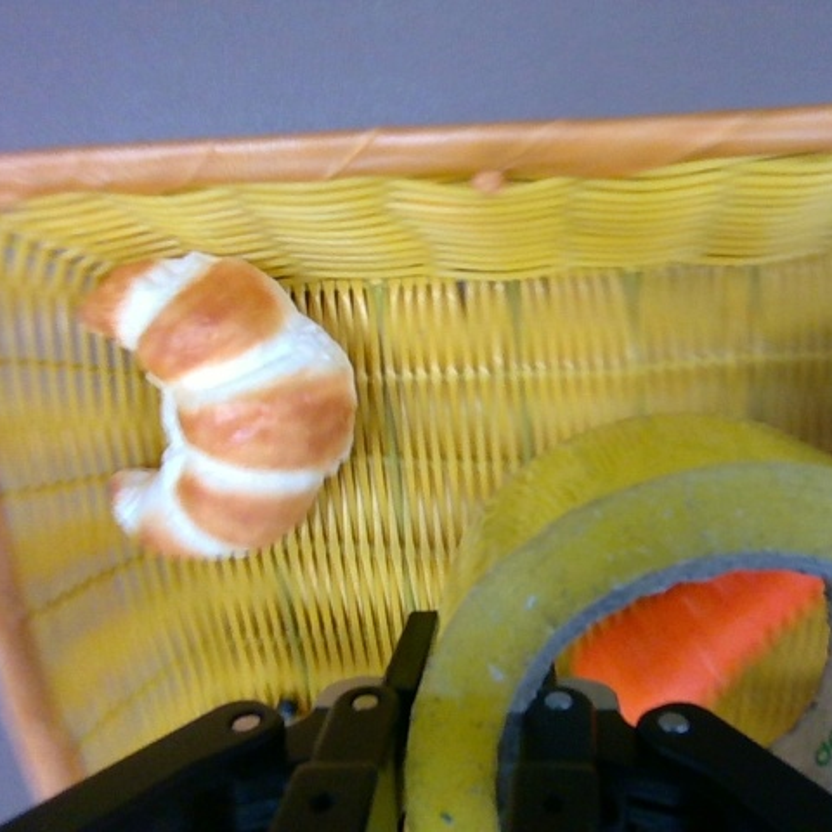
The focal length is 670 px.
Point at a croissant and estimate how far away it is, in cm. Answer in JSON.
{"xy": [257, 385], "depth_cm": 19.3}
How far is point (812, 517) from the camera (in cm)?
10.6
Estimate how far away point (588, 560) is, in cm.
11.0
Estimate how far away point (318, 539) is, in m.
0.25
